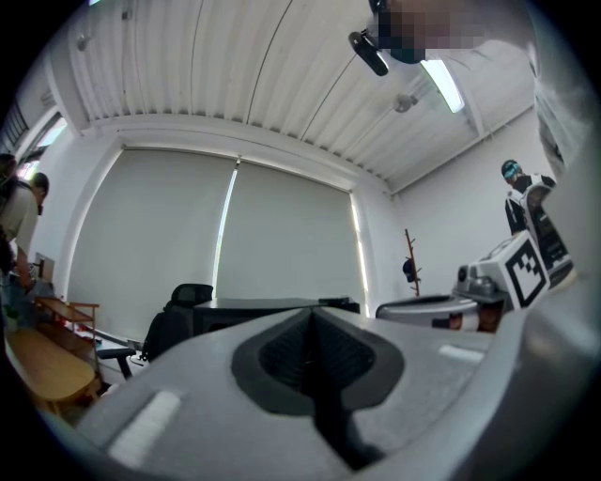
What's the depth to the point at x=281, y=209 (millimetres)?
Estimated at 1560 mm.
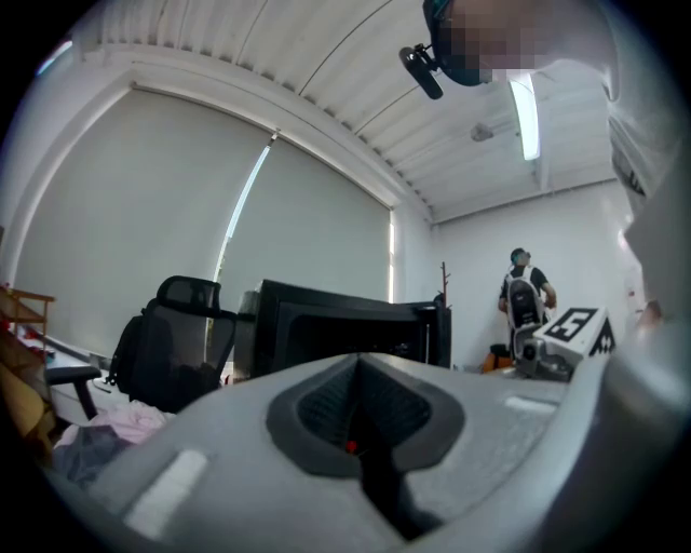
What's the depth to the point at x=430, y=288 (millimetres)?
Estimated at 2317 mm.
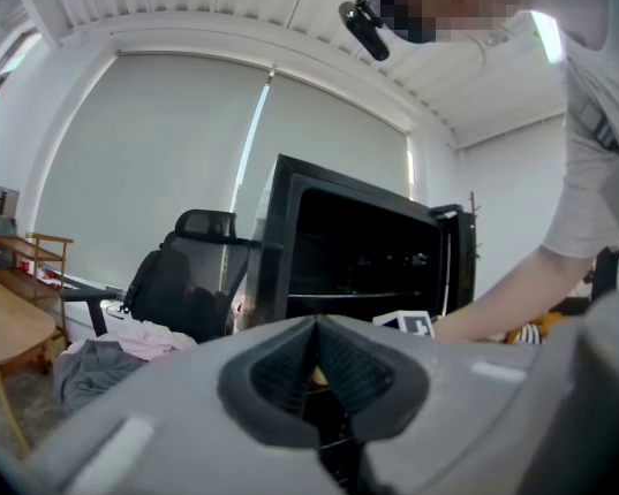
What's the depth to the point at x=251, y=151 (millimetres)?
Estimated at 1109 mm.
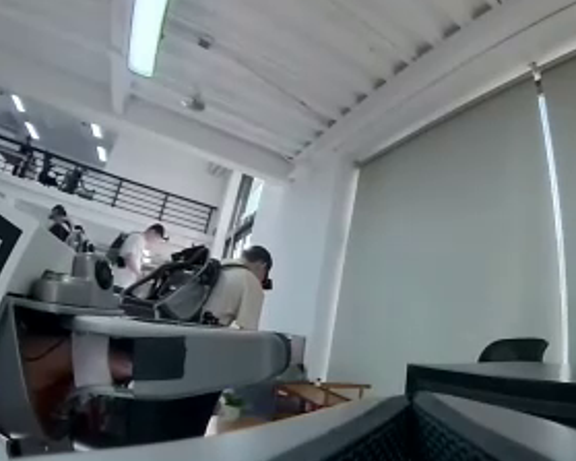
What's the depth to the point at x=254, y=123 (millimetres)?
Estimated at 3050 mm.
